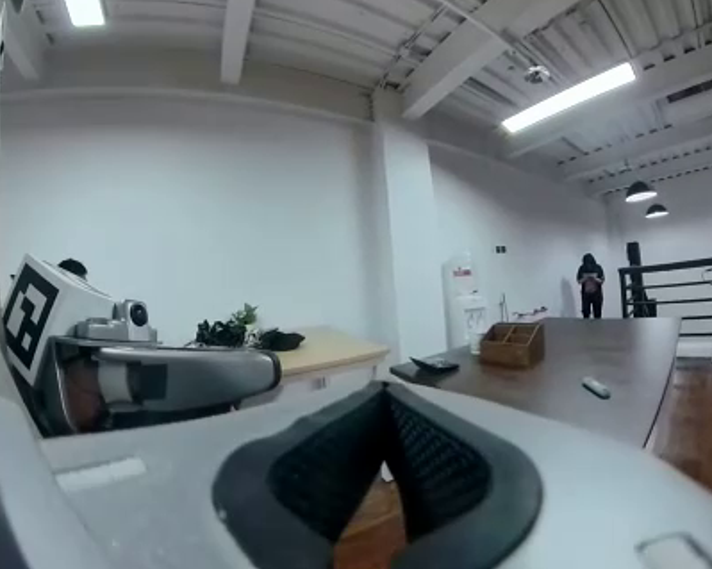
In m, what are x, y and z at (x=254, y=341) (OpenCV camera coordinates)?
(-0.542, 0.309, 1.407)

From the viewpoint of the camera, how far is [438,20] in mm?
1408

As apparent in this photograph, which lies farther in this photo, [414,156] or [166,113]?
[414,156]

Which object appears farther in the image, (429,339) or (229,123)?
(429,339)

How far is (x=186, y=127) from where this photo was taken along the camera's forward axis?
5.652ft

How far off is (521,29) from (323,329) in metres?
2.560

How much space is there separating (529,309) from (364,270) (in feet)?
8.541

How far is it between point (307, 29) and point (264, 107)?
2.421ft

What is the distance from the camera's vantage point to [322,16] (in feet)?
4.610

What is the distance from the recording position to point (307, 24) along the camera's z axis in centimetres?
145.9

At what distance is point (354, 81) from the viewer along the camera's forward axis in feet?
7.096

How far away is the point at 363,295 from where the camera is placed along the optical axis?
7.767 feet

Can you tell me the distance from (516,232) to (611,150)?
2456mm

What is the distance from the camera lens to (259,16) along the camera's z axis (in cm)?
134.7

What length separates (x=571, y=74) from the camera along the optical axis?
1719 mm

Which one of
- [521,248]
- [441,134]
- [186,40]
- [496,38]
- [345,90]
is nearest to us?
[496,38]

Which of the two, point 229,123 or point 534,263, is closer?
point 229,123

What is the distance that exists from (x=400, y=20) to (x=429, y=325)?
2527 mm

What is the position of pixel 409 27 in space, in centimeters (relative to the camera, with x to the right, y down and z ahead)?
(37.5, -196.1, 150.5)

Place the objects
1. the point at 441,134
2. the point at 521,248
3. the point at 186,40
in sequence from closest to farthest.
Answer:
the point at 186,40
the point at 441,134
the point at 521,248

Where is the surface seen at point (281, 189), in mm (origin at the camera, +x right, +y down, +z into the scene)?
(-614, -751, 2063)

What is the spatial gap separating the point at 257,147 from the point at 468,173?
2.415m

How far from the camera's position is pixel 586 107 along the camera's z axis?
80.37 inches
